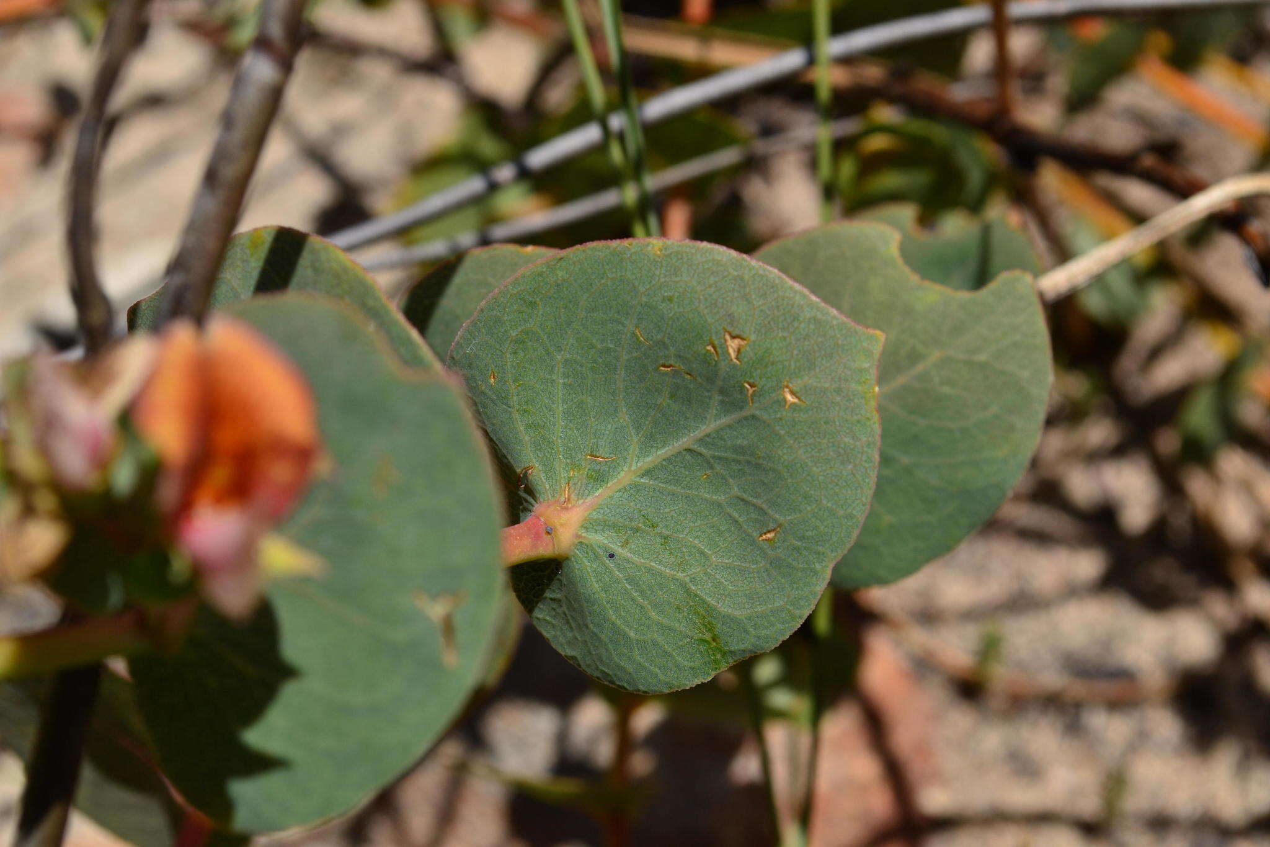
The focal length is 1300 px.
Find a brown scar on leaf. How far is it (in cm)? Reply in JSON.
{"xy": [443, 621], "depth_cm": 10.7}
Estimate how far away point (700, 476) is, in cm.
13.6
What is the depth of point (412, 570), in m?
0.107
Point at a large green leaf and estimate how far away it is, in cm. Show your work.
Position in the image: (352, 617)
Edge pixels: (265, 831), (420, 370)
Span in pixels = √((420 - 265)² + (831 - 370)²) = 486 px
Actual span ≈ 4.1 cm
Distance from the camera = focal length × actual span / span in pixels = 1300 × 4.1 / 486 = 11.0 cm
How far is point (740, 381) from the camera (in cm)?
13.1
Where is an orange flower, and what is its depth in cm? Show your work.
Position in the image: (226, 448)
Edge pixels: (219, 316), (236, 616)
Span in pixels = √((236 - 219)² + (616 - 316)²) = 300 px
Actual span ≈ 2.2 cm
Distance from the camera = focal length × actual span / span in pixels = 1300 × 2.2 / 300 = 9.5 cm
